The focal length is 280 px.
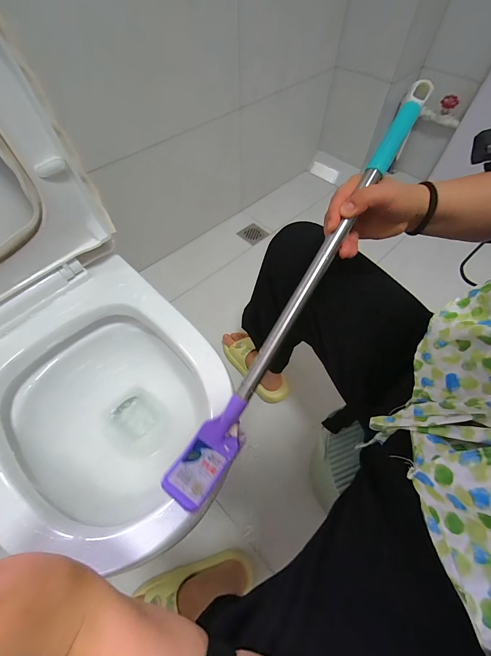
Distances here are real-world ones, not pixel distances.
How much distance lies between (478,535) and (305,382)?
0.644m

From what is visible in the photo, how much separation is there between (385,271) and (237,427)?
376mm

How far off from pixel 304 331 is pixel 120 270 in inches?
14.69

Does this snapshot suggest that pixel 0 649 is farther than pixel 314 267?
No

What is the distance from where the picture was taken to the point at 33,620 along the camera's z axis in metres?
0.154

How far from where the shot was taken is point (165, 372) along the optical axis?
0.645 metres

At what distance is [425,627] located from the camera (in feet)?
0.833

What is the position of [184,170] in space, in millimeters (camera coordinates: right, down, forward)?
(-270, -690, 1236)

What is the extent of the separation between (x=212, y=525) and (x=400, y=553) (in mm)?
463

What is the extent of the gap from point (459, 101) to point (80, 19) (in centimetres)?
145.8

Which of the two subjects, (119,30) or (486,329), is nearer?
(486,329)

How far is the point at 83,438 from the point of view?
0.547 metres

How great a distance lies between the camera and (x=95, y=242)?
498 mm

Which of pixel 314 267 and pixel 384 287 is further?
pixel 384 287

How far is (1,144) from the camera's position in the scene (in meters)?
0.344

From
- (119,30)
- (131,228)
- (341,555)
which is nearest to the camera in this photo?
(341,555)

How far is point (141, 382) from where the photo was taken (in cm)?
63.1

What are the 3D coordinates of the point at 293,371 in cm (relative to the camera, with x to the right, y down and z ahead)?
(13.5, 12.2, 80.8)

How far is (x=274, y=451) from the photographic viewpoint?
779 millimetres

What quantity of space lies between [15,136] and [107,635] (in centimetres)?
51.6

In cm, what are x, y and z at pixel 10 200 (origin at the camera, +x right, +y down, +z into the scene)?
(-34.4, -18.6, 41.3)

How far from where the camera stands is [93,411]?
582 mm

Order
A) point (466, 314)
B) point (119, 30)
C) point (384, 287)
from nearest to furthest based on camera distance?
point (466, 314), point (384, 287), point (119, 30)
